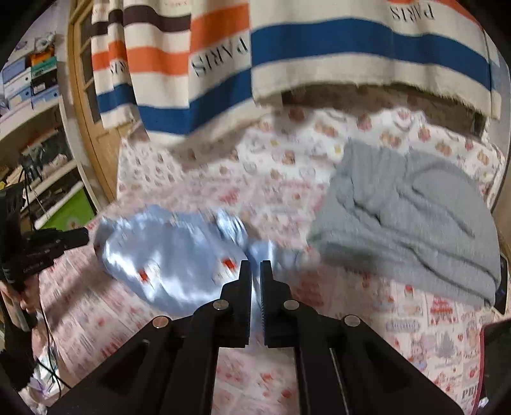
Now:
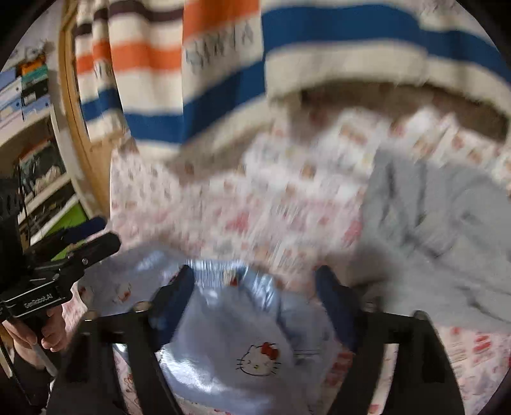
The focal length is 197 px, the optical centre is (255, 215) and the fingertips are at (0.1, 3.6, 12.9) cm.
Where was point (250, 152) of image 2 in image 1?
[242, 143]
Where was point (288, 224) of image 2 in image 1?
[268, 198]
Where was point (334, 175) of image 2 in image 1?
[310, 161]
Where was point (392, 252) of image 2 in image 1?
[344, 215]
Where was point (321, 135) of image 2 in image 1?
[299, 129]
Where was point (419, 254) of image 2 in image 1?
[367, 217]
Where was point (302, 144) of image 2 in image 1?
[283, 137]
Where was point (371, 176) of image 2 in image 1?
[340, 162]
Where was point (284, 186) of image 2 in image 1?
[269, 170]
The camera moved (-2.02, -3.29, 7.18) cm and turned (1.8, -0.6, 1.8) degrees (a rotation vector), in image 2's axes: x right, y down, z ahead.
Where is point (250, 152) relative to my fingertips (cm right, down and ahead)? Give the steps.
In image 1: (242, 143)
Lens distortion: small
Corrected for the turn = (242, 143) rotated by (-1.8, 0.6, -1.8) degrees = (242, 150)
Parallax in x = 242 - 250 = -8 px, too small to triangulate
Depth by eye ≈ 34.3 cm
Right of the camera ≈ -0.9 cm
Down from the camera ≈ -11.3 cm
Offset = (right, down, depth) - fingertips = (-0.9, -11.3, 34.3) - (0.1, 3.6, 12.9) = (-1.0, -14.9, 21.4) cm
Between the fingers? no
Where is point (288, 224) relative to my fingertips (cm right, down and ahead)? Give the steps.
In image 1: (268, 198)
Lens distortion: small
Corrected for the turn = (268, 198) rotated by (-1.8, 0.6, -1.8) degrees = (270, 204)
Parallax in y = 204 - 224 = -20 px
Pixels from centre = 204 - 215 = -11 px
Depth = (focal length · move down - pixels from centre · move ahead) / parallax = (197 · (-3.29) - (-11) · 7.18) / (-20) = (-648.13 - (-78.98)) / (-20) = -569.15 / (-20) = 28.5 cm
Right of the camera = (x - centre x) · depth / focal length = (288 - 255) · 28.5 / 197 = 4.8 cm
Down from the camera = (y - centre y) · depth / focal length = (224 - 215) · 28.5 / 197 = 1.3 cm
Offset = (right, down, depth) - fingertips = (4.8, 1.3, 28.5) - (0.1, 3.6, 12.9) = (4.7, -2.3, 15.6) cm
Between the fingers? no
